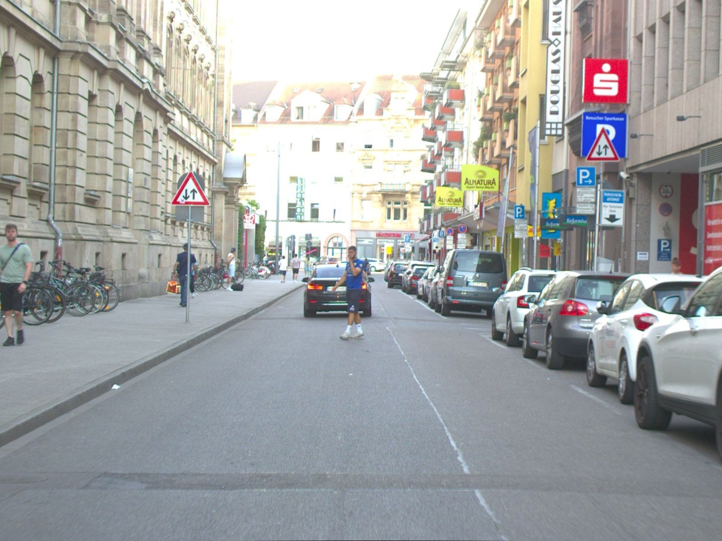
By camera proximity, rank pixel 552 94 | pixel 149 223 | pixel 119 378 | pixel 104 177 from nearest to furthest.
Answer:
pixel 119 378 < pixel 104 177 < pixel 149 223 < pixel 552 94

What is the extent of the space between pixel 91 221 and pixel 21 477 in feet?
97.6

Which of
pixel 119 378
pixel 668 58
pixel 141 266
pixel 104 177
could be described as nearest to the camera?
pixel 119 378

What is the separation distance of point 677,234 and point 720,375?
30.0 metres

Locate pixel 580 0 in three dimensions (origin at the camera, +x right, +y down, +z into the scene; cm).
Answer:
(775, -947, 5444)

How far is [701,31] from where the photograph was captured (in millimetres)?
35165

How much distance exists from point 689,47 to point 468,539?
1182 inches

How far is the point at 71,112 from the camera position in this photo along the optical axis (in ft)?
129

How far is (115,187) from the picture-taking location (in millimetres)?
42947

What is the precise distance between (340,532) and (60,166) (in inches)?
1240

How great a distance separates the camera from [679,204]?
4187 cm

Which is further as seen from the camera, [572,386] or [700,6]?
[700,6]

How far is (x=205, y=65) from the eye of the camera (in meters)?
73.9

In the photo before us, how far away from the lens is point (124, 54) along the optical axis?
43.5 meters

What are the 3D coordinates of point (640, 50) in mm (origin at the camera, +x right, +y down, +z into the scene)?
(7672, -6002, 42408)

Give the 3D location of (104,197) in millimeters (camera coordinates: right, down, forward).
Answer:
(-7047, -2000, 42488)

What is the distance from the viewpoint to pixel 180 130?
5868cm

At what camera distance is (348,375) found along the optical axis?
21033 mm

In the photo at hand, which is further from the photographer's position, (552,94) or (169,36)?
(552,94)

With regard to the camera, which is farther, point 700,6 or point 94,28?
point 94,28

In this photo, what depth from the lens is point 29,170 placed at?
117 feet

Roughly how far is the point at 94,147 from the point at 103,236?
2.52 m

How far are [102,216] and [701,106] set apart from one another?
16.3 meters
